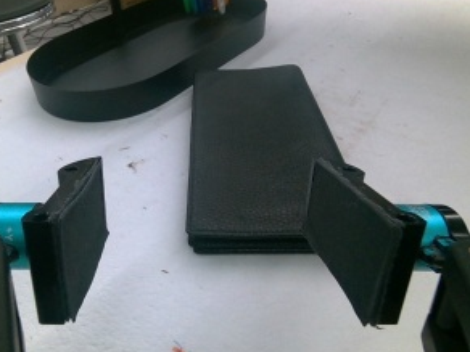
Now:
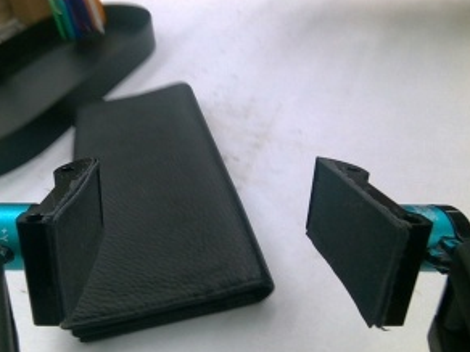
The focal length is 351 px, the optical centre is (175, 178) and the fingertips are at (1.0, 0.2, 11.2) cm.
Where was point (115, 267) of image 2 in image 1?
[232, 200]
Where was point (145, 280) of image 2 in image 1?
[259, 212]
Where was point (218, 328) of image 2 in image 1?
[315, 265]
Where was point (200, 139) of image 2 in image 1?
[309, 116]
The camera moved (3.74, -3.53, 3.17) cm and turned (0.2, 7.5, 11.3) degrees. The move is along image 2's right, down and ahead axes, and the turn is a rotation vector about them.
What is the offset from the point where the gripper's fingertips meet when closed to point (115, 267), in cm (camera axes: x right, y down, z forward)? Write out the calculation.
Match in image 1: (232, 200)
Lens distortion: small
With the camera's turn undone = (232, 200) rotated by (-0.2, -7.5, -11.3) degrees = (189, 194)
Shift in x = 189 - 115 = 74 px
Pixels from centre = 189 - 175 = 14 px
Depth = (focal length × move right - pixels from centre × move ahead) / shift = (351 × 3.74 - 14 × 3.17) / 74 = (1312.74 - 44.38) / 74 = 1268.36 / 74 = 17.1 cm
Right of the camera = (x - centre x) × depth / focal length = (115 - 175) × 17.1 / 351 = -2.9 cm
Down from the camera = (y - centre y) × depth / focal length = (267 - 178) × 17.1 / 351 = 4.3 cm
From the fingertips = (right, down, depth) - fingertips = (-2.9, 4.3, 17.1) - (1.0, 0.2, 11.2) = (-3.9, 4.1, 5.9) cm
If I closed now, would that point be between the fingertips? no
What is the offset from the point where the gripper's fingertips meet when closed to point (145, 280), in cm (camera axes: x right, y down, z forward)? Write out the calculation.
Match in image 1: (259, 212)
Lens distortion: small
With the camera's turn undone = (259, 212) rotated by (-0.2, -7.5, -11.3) degrees = (217, 200)
Shift in y = 200 - 280 = -80 px
Pixels from centre = 200 - 178 = 22 px
Depth = (focal length × move down - pixels from centre × move ahead) / shift = (351 × (-3.53) - 22 × 3.17) / (-80) = (-1239.03 - 69.74) / (-80) = -1308.77 / (-80) = 16.4 cm
Right of the camera = (x - centre x) × depth / focal length = (145 - 175) × 16.4 / 351 = -1.4 cm
Down from the camera = (y - centre y) × depth / focal length = (280 - 178) × 16.4 / 351 = 4.8 cm
From the fingertips = (right, down, depth) - fingertips = (-1.4, 4.8, 16.4) - (1.0, 0.2, 11.2) = (-2.4, 4.6, 5.2) cm
If I closed now, would that point be between the fingertips? no
